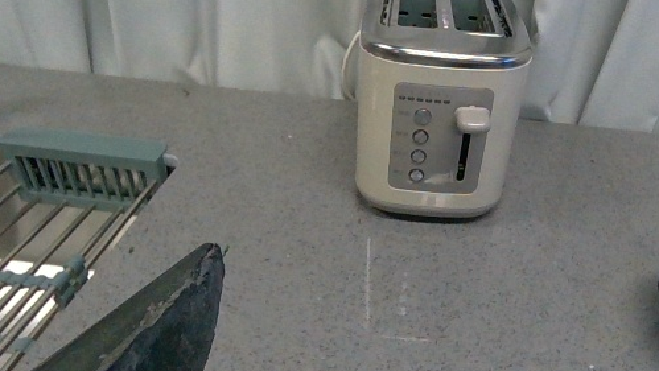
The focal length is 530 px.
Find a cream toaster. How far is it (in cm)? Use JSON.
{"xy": [445, 45], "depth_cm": 43.9}
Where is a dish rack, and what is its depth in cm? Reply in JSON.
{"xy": [78, 188], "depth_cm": 63.3}
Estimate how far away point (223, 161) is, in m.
0.603
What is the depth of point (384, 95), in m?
0.450
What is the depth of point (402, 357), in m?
0.396
